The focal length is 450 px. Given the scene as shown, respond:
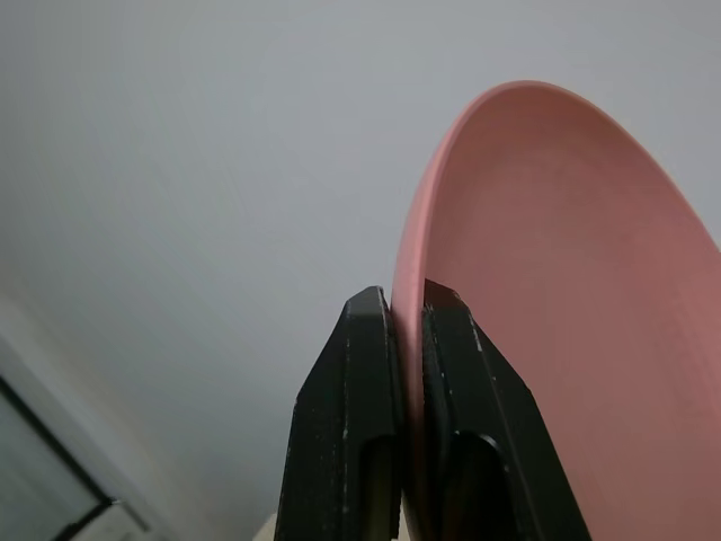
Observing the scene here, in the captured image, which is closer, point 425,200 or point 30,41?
point 425,200

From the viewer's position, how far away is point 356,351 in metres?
0.068

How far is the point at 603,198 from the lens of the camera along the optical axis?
7.22 inches

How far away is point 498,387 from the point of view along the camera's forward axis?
0.065 m

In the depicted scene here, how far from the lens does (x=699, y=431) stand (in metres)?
0.178

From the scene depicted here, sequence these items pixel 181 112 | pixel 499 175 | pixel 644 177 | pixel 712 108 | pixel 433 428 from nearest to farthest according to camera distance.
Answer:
pixel 433 428 → pixel 499 175 → pixel 644 177 → pixel 712 108 → pixel 181 112

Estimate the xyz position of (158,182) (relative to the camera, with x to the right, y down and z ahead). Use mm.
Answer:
(-380, -172, 857)

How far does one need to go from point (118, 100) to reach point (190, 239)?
286 mm

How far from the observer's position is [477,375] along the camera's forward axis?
0.066m

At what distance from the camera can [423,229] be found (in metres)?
0.081

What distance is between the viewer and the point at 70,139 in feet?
3.080

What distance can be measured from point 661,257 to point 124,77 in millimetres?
881

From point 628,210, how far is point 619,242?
1.5 centimetres

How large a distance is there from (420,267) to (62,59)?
1033 mm

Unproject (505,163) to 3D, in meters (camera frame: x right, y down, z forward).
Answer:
(0.048, -0.034, 0.141)

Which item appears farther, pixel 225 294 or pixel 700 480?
pixel 225 294

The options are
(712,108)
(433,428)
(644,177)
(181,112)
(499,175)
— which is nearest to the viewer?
(433,428)

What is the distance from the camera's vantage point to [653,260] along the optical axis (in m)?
0.195

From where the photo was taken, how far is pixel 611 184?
18.4 cm

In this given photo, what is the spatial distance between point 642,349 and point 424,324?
162 mm

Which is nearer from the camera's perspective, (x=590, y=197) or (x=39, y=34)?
(x=590, y=197)

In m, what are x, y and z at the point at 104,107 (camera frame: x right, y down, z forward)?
(-0.479, -0.313, 0.842)

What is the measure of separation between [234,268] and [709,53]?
0.741 meters
